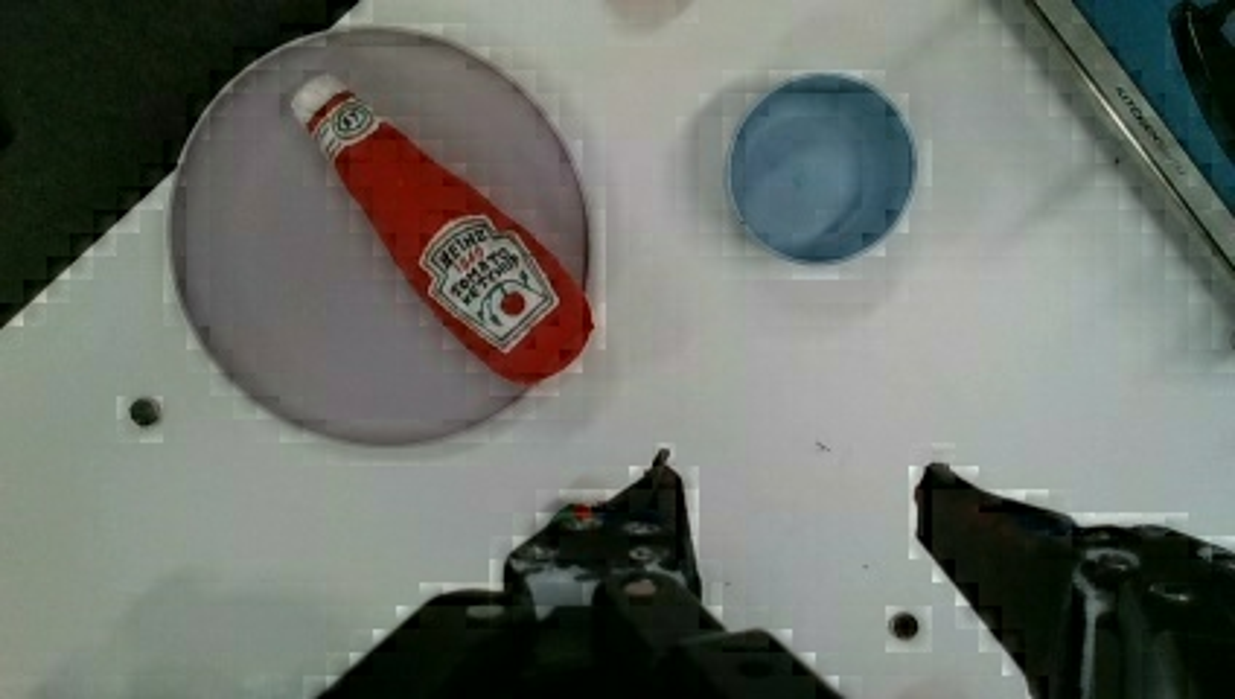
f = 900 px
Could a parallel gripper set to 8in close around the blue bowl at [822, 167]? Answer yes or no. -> yes
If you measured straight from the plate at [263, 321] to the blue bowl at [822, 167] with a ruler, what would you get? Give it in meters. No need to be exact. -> 0.35m
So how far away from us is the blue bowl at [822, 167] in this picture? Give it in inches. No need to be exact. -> 22in
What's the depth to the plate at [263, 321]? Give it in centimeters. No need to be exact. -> 55cm
